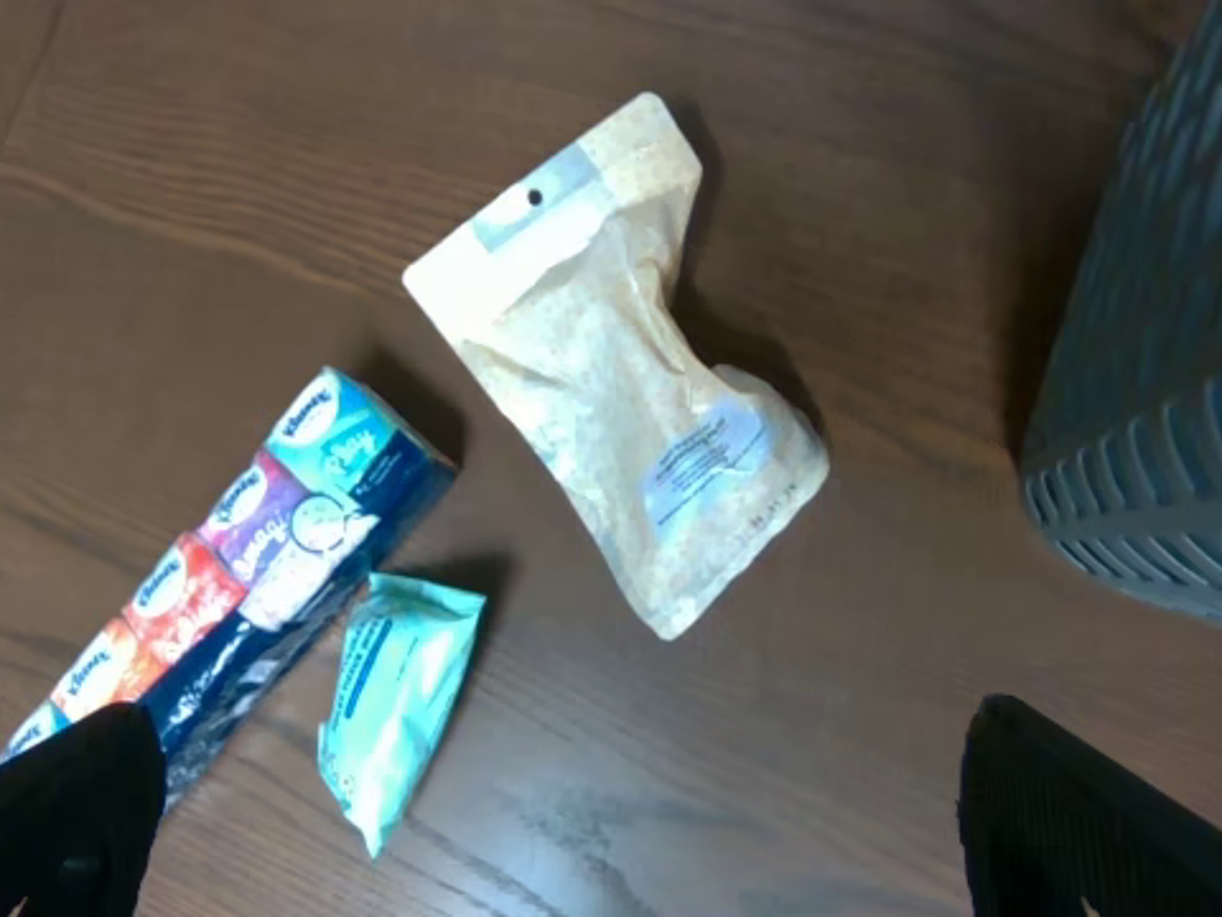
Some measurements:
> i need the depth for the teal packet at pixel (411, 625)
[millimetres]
375 millimetres
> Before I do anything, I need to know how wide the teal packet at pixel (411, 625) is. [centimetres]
5.2 centimetres
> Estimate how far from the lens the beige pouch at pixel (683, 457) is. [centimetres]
36.1 centimetres
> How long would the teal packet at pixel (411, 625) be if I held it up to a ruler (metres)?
0.113 metres
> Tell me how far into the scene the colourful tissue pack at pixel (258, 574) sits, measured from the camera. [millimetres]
384 millimetres
